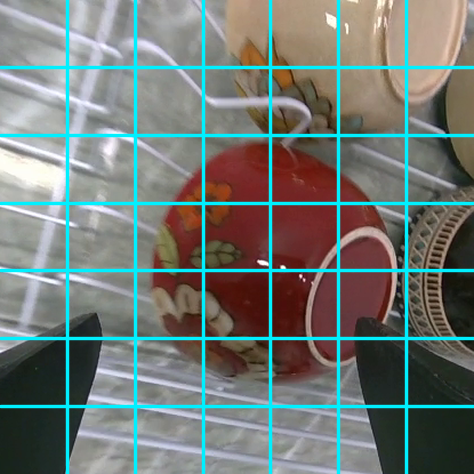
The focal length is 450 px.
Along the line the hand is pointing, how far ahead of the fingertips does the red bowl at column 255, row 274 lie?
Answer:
about 0.023m
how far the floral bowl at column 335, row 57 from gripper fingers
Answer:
about 0.112m
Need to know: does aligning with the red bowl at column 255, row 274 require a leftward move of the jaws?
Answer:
no
